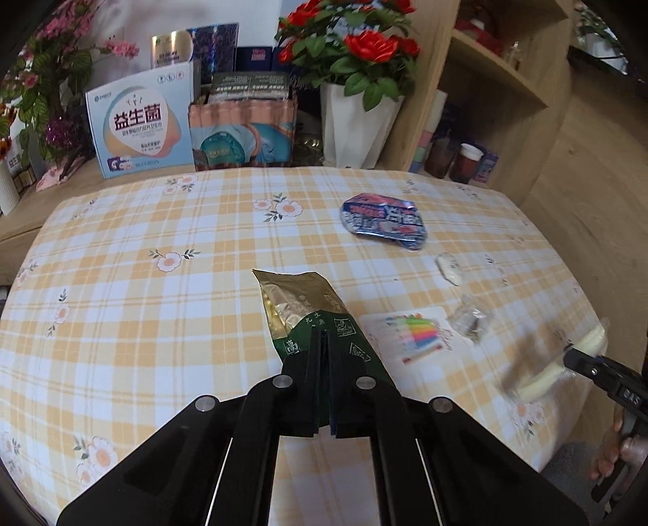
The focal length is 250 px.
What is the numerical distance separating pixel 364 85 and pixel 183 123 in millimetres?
359

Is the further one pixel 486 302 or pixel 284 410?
pixel 486 302

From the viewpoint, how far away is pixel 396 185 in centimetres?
45.4

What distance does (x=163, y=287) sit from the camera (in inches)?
8.96

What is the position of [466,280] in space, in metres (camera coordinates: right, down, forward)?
(0.202, 0.016, 0.306)

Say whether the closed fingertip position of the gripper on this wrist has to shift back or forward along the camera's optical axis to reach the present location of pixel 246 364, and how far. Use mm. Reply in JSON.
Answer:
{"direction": "forward", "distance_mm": 64}

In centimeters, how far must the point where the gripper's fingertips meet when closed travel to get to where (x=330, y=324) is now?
1.0

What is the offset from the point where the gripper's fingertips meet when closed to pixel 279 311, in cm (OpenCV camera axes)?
(-2.6, -0.9, 2.0)

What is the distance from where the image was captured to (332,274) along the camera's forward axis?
0.276 meters

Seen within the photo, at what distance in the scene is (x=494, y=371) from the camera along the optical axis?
0.216 metres

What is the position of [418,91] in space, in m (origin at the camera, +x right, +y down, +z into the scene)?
(0.194, -0.357, 0.379)

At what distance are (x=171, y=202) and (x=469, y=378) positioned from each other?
0.456 metres

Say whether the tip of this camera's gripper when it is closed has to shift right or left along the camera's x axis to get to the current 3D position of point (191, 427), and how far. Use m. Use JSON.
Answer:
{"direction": "left", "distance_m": 0.037}

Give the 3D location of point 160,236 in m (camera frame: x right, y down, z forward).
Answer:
(-0.210, -0.042, 0.273)

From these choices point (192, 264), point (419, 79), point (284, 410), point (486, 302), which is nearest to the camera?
point (284, 410)

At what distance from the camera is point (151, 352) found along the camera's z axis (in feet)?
0.591

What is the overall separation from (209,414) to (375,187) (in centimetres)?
43.5

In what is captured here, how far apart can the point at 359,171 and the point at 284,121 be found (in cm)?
17.6

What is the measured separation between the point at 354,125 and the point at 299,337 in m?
0.436

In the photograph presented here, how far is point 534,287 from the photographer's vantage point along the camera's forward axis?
0.329 meters

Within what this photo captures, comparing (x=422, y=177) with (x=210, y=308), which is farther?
(x=422, y=177)

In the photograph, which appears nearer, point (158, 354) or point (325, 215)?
point (158, 354)

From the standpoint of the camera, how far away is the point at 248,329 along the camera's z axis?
21.7 centimetres

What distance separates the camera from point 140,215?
0.296m

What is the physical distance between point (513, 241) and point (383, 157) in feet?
1.184

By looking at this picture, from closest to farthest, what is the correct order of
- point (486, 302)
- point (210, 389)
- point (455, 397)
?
1. point (210, 389)
2. point (455, 397)
3. point (486, 302)

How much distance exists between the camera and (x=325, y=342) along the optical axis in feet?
0.361
